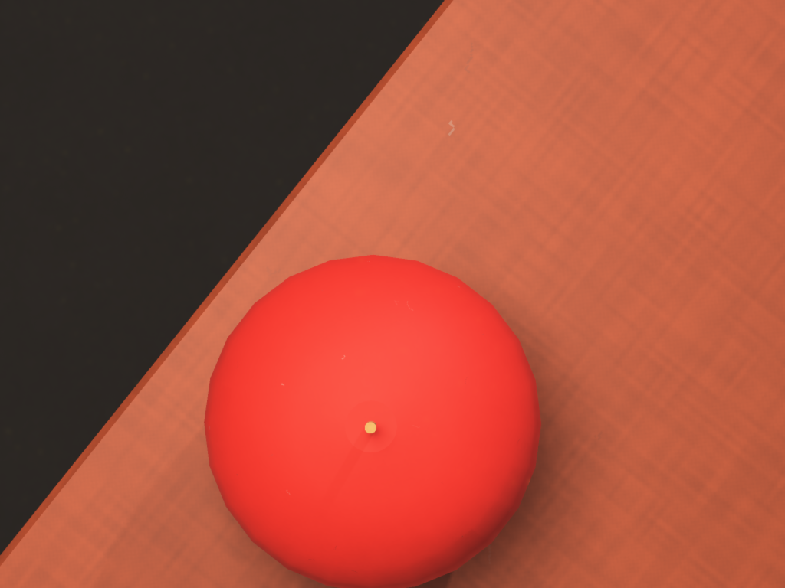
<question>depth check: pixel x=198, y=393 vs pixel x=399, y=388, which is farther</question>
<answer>pixel x=198, y=393</answer>
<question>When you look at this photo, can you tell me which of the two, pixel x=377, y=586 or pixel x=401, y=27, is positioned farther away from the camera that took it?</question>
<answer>pixel x=401, y=27</answer>
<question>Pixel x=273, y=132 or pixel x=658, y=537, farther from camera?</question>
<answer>pixel x=273, y=132</answer>
